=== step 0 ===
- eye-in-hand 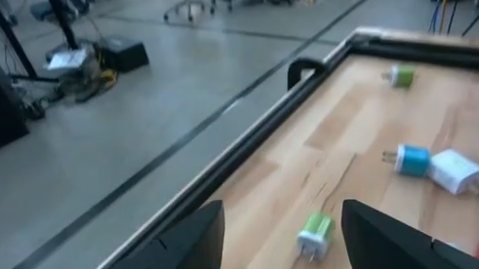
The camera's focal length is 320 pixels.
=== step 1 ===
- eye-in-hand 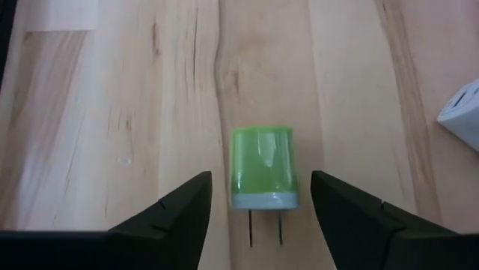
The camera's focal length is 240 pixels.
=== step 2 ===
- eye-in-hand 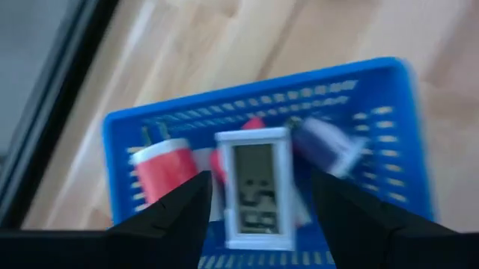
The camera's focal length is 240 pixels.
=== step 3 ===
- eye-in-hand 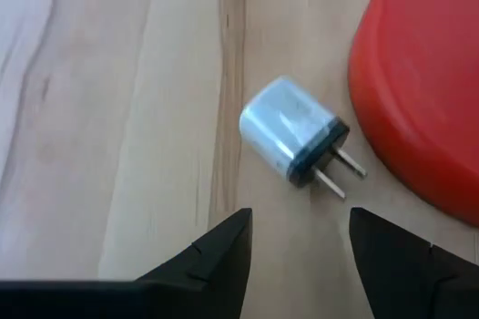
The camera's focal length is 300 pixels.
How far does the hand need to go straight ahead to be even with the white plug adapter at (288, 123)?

0.9 cm

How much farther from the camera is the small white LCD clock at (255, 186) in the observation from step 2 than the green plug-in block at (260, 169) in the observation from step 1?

2.3 cm

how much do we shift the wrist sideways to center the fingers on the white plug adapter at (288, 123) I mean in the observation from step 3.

0.6 cm to the left

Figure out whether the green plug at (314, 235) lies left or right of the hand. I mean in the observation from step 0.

Right

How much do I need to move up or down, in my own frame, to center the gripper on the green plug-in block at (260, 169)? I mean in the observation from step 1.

1.0 cm up

